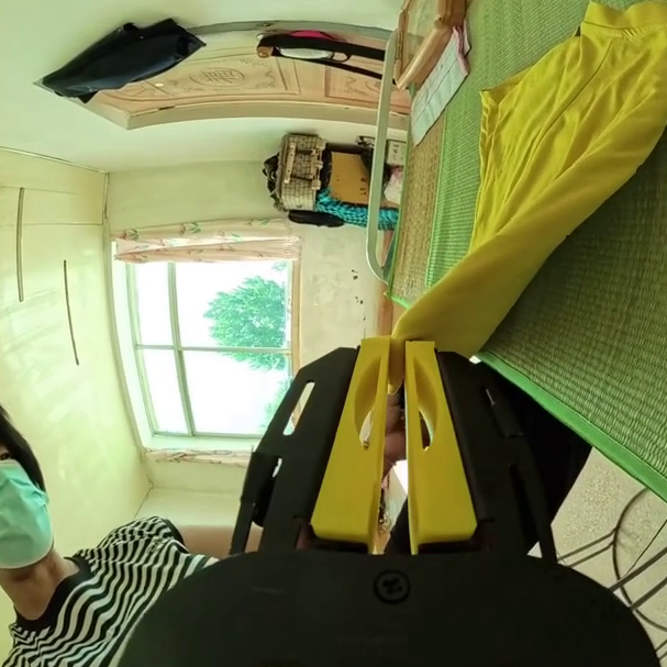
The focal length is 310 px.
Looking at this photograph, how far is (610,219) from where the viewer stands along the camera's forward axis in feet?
0.75

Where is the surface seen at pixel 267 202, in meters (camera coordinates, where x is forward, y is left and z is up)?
(3.421, 0.794, 1.476)

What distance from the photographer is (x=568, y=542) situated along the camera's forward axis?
846mm

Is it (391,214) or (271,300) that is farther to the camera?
(271,300)

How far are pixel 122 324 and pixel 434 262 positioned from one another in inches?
180.87

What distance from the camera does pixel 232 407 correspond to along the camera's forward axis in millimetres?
4529

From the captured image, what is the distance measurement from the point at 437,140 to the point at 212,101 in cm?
216.5

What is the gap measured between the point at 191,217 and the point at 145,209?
26.43 inches

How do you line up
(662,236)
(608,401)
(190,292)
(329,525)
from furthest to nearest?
(190,292) > (608,401) > (662,236) > (329,525)

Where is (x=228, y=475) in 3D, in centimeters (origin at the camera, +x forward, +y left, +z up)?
(444.9, 169.7, -212.0)

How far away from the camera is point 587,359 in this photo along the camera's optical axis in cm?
26.9

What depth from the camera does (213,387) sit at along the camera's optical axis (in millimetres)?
4440

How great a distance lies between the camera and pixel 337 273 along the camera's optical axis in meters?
3.75

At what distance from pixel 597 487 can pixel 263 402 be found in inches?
166.53

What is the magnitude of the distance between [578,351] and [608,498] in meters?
0.98

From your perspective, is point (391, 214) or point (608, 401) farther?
point (391, 214)

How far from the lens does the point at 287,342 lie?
4193 millimetres

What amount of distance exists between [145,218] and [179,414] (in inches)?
114.19

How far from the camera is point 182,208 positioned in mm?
3433

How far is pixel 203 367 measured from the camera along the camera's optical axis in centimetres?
434.6

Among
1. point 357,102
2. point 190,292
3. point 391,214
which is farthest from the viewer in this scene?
point 190,292

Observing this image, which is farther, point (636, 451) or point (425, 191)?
point (425, 191)

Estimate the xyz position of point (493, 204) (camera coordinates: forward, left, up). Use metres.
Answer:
(0.448, -0.257, 0.220)
